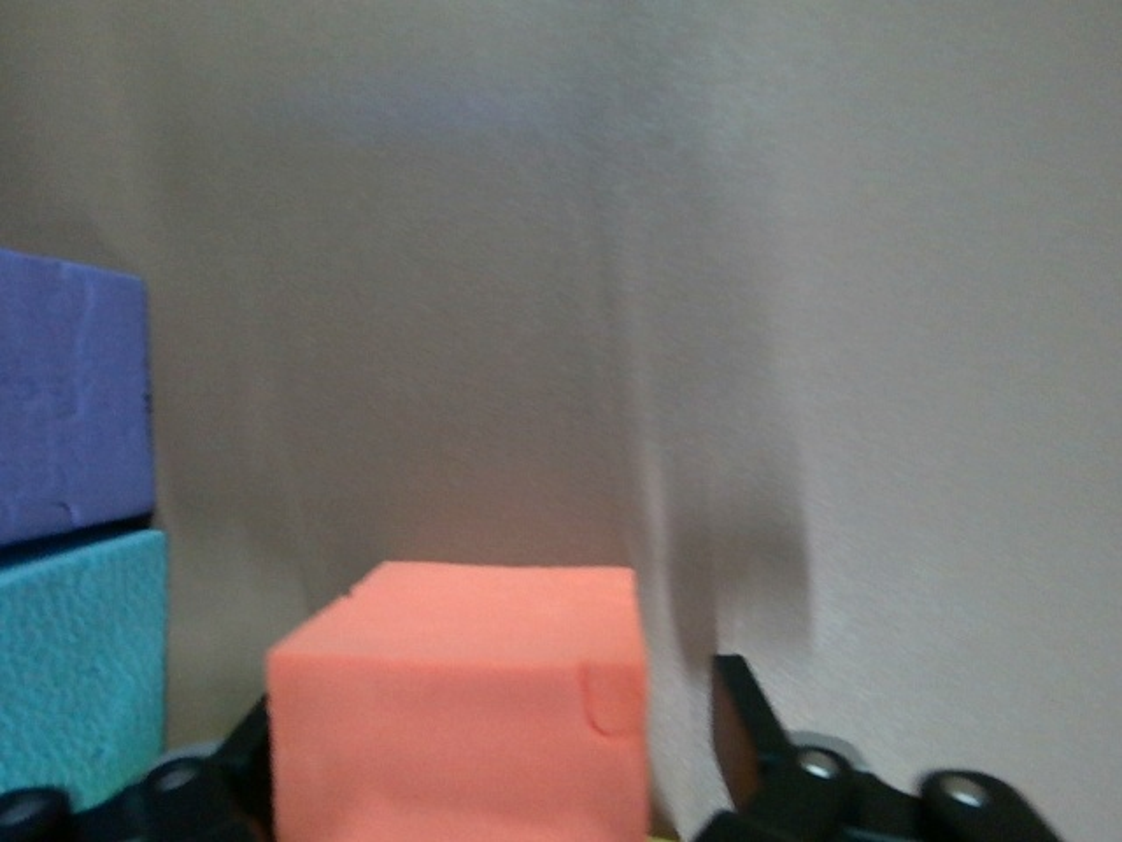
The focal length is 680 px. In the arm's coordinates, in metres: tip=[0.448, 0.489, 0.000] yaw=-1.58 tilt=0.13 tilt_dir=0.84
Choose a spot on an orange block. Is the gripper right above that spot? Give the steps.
Orange block: at (460, 704)
Where the gripper would land: (520, 670)
Offset right in the image ≈ 0.001 m
Offset up in the image ≈ 0.018 m, ignoring height (the point only appears below the landing spot because of the viewpoint)
Image right, in the arm's axes = (cos(yaw), sin(yaw)) = (cos(-1.58), sin(-1.58)) = (-0.009, -1.000)
Image up, in the arm's axes = (-sin(yaw), cos(yaw)) = (1.000, -0.009)
Move = offset right * image right + offset up * image up = 0.001 * (-0.009, -1.000) + 0.018 * (1.000, -0.009) = (0.018, -0.001) m
New position = tip + move = (0.448, 0.489) + (0.018, -0.001) = (0.466, 0.488) m
Length of the move = sqrt(0.018^2 + (-0.001)^2) = 0.018 m
Lined up (within 0.02 m)? 0.018 < 0.02, so yes
